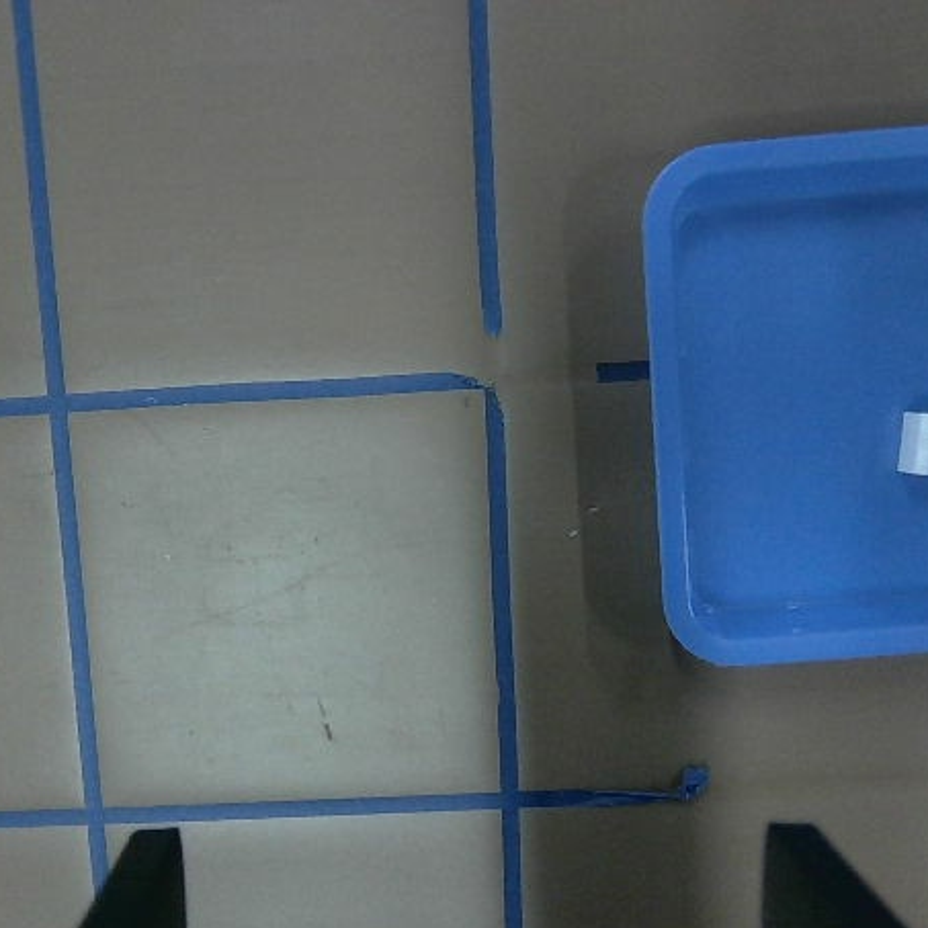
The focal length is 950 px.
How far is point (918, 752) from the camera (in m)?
0.533
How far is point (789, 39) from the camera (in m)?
0.493
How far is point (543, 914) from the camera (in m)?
0.550
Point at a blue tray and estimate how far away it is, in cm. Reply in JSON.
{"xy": [842, 281], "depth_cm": 50.6}
